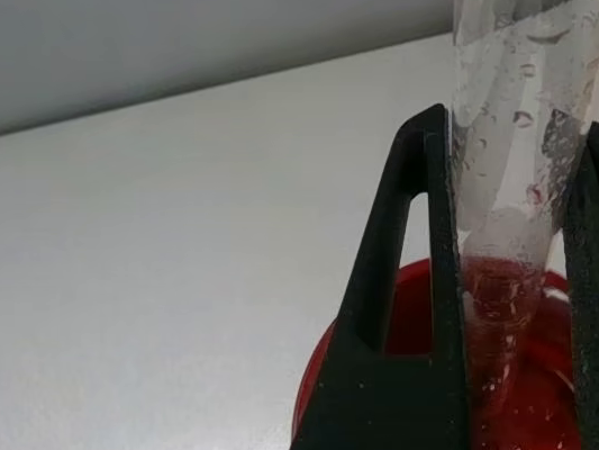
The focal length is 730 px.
Is the point at column 248, row 425 nearer than 200 mm to the camera or not?

no

Measure how far the point at column 256, row 224 and the point at column 256, row 351 are from each other. (in mm)

51 mm

What is the depth value of the point at column 284, row 89? (in mm)

325 mm

Which one is farther, camera-wise: the point at column 256, row 351 or the point at column 32, row 181?

the point at column 32, row 181

depth from camera for the point at column 256, row 224
(in mm)

303 mm

